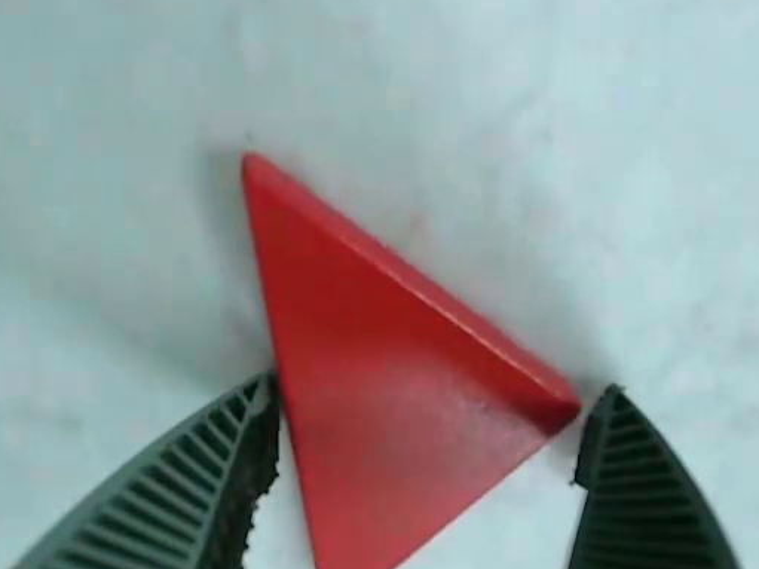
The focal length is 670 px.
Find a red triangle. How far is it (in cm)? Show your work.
Pixel: (415, 406)
Endpoints: (283, 387), (513, 343)
Span in pixels = sqrt((513 - 283)**2 + (387 - 343)**2) = 234 px
True span ~ 3.9 cm
Depth = focal length * true span / span in pixels = 670 * 3.9 / 234 = 11.2 cm
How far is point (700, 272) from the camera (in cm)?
10.6
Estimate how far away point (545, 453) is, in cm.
12.2
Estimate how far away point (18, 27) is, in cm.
9.2
